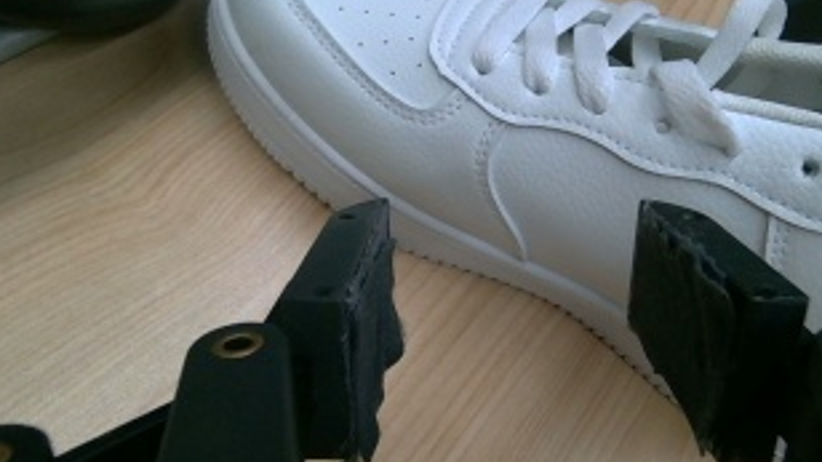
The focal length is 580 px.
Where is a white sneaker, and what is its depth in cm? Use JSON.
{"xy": [431, 89], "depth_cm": 15.8}
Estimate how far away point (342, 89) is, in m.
0.164
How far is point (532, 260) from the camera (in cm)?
17.6
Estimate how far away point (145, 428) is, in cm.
6.8
